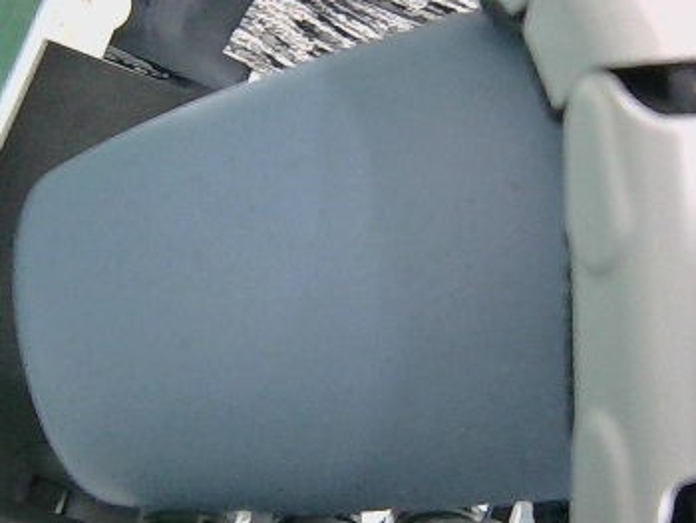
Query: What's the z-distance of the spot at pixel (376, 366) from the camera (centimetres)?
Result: Roughly 10.2 centimetres.
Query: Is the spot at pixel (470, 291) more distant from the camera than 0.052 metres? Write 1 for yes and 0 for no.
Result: 1
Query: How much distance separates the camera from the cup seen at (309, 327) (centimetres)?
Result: The camera is 10.5 centimetres from the cup seen at (309, 327).
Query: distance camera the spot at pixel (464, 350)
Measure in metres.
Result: Somewhere near 0.101 metres.
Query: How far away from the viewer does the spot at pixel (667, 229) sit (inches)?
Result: Maybe 2.9 inches.
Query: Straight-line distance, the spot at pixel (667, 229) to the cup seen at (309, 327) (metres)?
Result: I'd say 0.044 metres.
